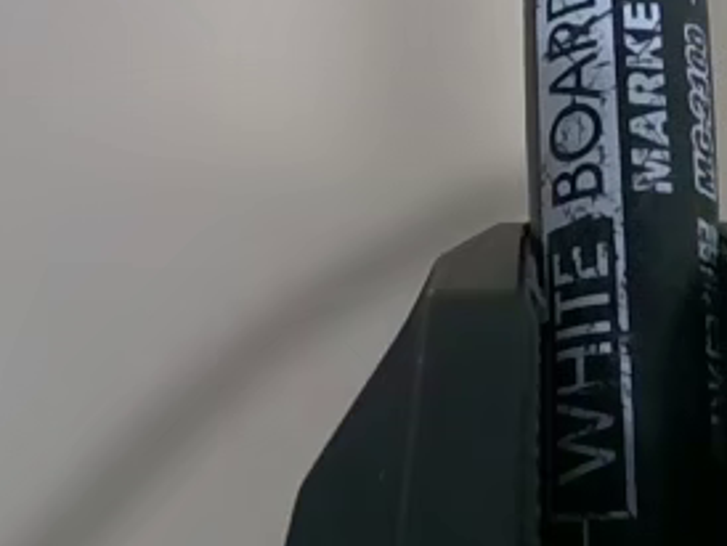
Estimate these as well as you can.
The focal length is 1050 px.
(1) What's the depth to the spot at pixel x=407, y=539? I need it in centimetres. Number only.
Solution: 6.3
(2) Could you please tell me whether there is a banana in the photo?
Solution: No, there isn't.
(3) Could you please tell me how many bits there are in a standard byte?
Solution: Eight bits.
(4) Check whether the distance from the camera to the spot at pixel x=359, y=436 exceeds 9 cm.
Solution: no
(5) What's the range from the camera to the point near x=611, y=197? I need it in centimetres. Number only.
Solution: 8.6
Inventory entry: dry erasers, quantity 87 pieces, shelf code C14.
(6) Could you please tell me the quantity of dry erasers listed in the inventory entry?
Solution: The entry lists 87 pieces.
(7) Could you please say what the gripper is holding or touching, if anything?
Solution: The gripper appears to be holding a dark whiteboard marker with worn lettering.
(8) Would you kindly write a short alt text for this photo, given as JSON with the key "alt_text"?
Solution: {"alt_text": "A dark whiteboard marker with worn lettering beside a dark gripper finger, against a pale surface."}
